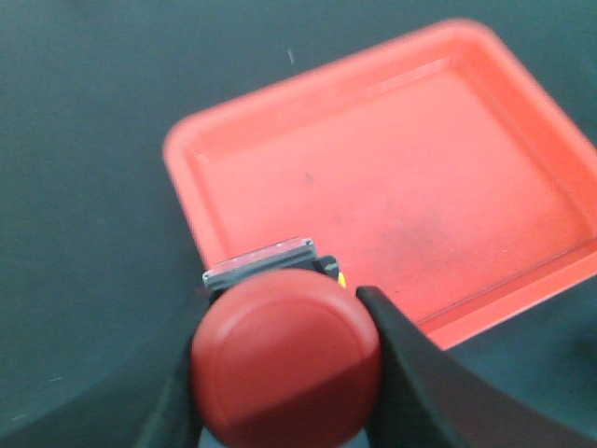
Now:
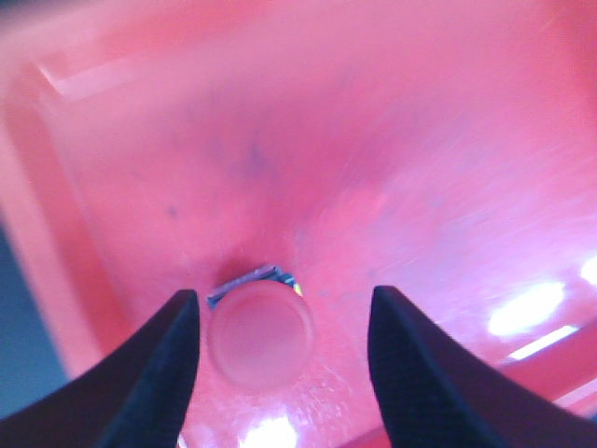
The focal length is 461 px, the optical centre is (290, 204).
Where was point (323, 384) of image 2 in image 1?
hidden
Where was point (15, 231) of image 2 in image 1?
[186, 205]
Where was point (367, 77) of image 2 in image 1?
[379, 129]
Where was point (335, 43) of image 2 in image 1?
[357, 112]
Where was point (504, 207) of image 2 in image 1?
[476, 196]
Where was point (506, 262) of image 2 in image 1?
[483, 229]
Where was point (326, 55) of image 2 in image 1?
[352, 119]
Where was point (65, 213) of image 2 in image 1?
[208, 203]
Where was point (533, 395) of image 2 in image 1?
on the gripper
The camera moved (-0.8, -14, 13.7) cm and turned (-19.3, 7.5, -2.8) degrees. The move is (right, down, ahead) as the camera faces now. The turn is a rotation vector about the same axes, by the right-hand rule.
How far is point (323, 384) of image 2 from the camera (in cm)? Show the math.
Match in image 1: hidden, so can't triangulate
Depth by eye ≈ 24.8 cm
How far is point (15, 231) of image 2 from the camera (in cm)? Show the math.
Match in image 1: (186, 205)
Lens distortion: small
Without the rotation = (186, 205) rotated by (19.3, -7.5, 2.8) degrees = (115, 33)
Disparity in y = 33 - 231 = -198 px
Pixels from centre = 33 - 204 = -171 px
Depth = (focal length · move down - pixels from centre · move ahead) / disparity = (461 · (-14) - (-171) · 13.7) / (-198) = (-6454 - (-2342.7)) / (-198) = -4111.3 / (-198) = 20.8 cm
